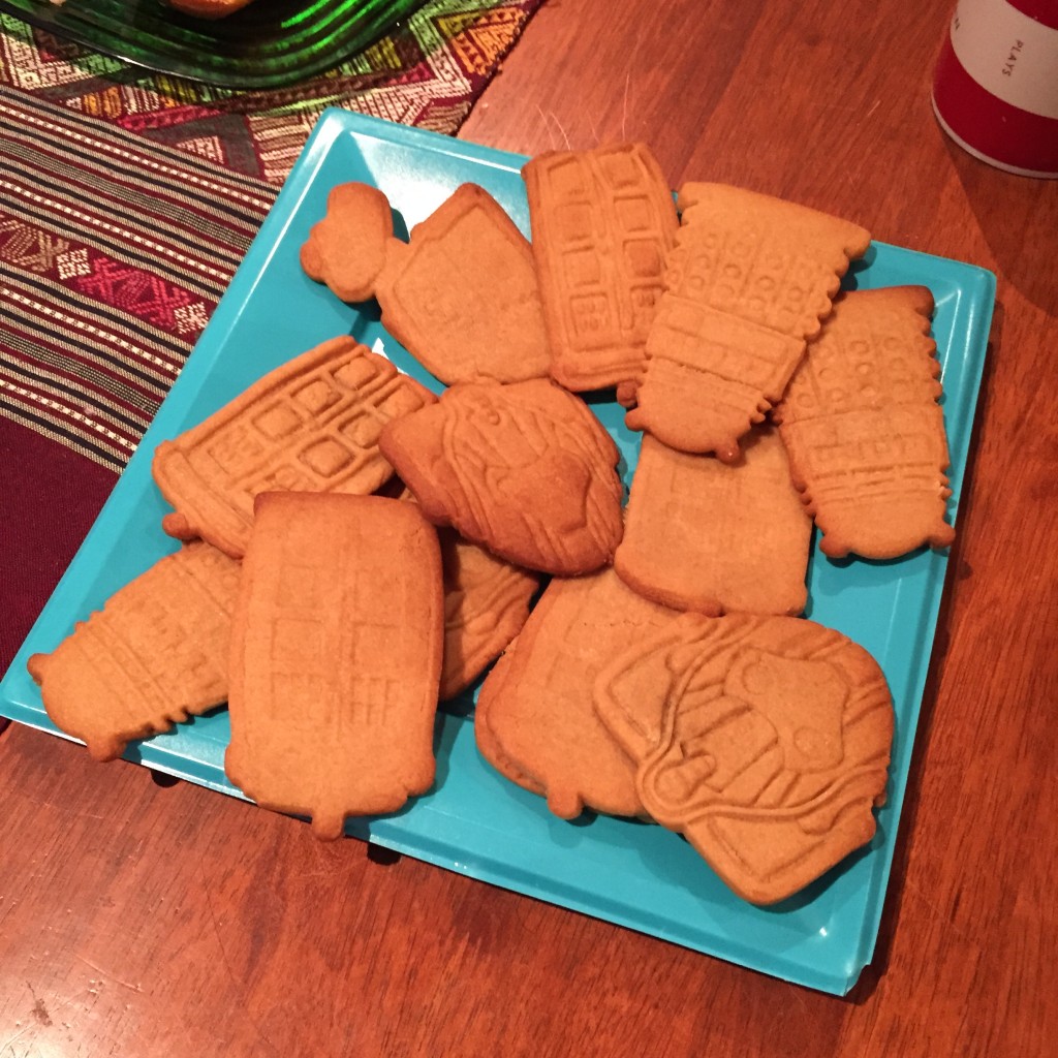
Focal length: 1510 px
Input: Estimate the distance from the camera to the dalek-shaped cookie at column 872, row 427. In cm, please. Reply in plain English.
Output: The range from the camera to the dalek-shaped cookie at column 872, row 427 is 46.7 cm.
Input: The baked biscuit at column 336, row 658 — how wide is it in reality in cm? Reply in plain English.
Output: Measured across, the baked biscuit at column 336, row 658 comes to 6.0 cm.
Input: Set the gripper width for the dalek-shaped cookie at column 872, row 427: how wide is it in cm? Reply in plain English.
Output: The real-world width of the dalek-shaped cookie at column 872, row 427 is close to 5.0 cm.
Input: Estimate the physical length of the dalek-shaped cookie at column 872, row 427 from the picture. In cm, please. Reply in plain English.
Output: In the real world, the longest dimension of the dalek-shaped cookie at column 872, row 427 is about 8.2 cm.
Input: Give me the longest visible dimension of the baked biscuit at column 336, row 658. In cm, please. Reply in plain English.
Output: Measured along its longest side, the baked biscuit at column 336, row 658 is about 9.8 cm.
Input: If I drew a straight line from the baked biscuit at column 336, row 658 to the dalek-shaped cookie at column 872, row 427, how long would it be in cm? Reply in plain English.
Output: The actual distance between the baked biscuit at column 336, row 658 and the dalek-shaped cookie at column 872, row 427 is close to 17.8 cm.
Input: Where along the depth axis is the baked biscuit at column 336, row 658, counting from the camera in cm? Reply in plain English.
Output: Relative to the camera, the baked biscuit at column 336, row 658 sits at a depth of 43.6 cm.
